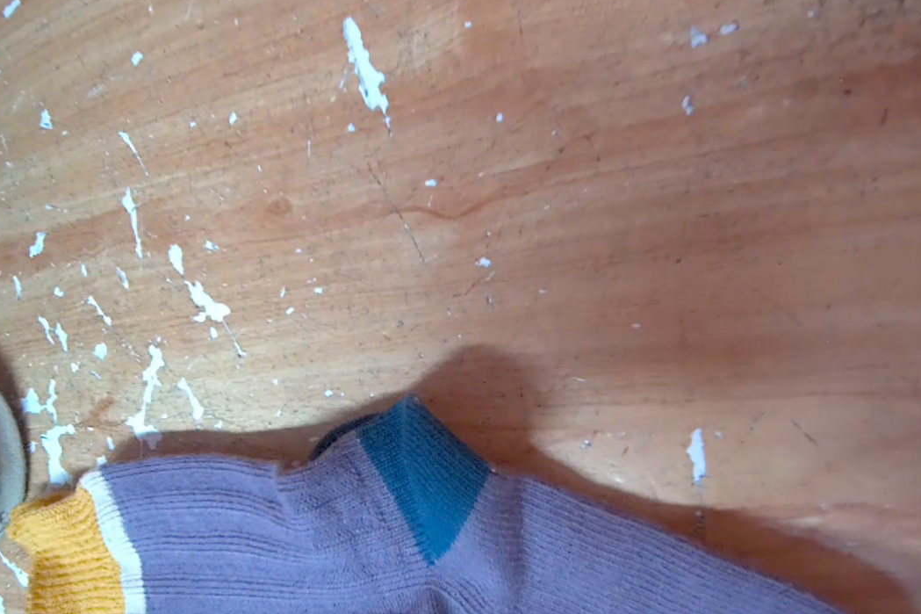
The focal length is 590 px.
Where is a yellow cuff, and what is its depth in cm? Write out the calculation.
Pixel: (75, 606)
Opposite edges: (28, 601), (122, 590)
Size in pixels = √((122 - 28)² + (601 - 590)²) = 95 px
Real size ≈ 3.7 cm
Distance from the camera = focal length × real size / size in pixels = 590 × 3.7 / 95 = 23.0 cm
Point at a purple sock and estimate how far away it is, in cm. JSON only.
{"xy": [392, 592], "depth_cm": 18.1}
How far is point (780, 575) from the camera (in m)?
0.147
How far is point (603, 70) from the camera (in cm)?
15.0
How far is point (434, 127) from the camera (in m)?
0.168
